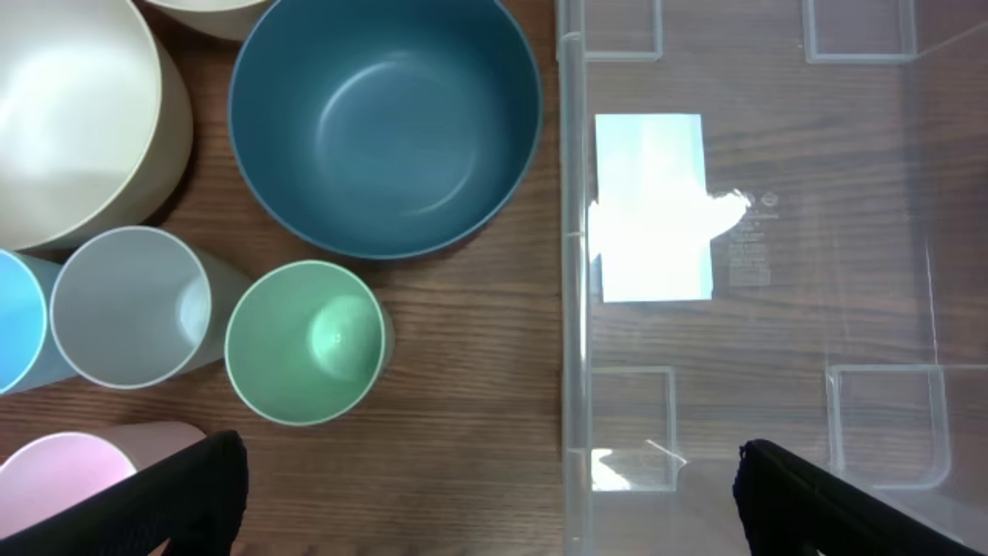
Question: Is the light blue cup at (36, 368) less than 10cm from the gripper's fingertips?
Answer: no

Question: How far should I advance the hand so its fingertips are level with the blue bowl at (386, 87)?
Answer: 28.4cm

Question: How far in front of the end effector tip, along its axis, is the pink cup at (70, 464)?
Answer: 11.9cm

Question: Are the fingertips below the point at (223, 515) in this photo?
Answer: no

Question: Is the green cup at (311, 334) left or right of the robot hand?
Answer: left

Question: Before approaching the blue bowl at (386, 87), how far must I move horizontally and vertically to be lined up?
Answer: 7.4cm left, 4.1cm up

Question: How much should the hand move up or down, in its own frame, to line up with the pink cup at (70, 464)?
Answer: 12.8cm down

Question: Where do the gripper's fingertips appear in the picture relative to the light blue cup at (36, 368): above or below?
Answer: below

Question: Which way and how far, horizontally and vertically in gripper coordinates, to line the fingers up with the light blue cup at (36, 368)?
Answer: 21.9cm left, 7.0cm down

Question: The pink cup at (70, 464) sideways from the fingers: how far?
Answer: 22.2cm left

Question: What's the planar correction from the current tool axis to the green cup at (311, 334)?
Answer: 11.6cm left, 9.6cm down

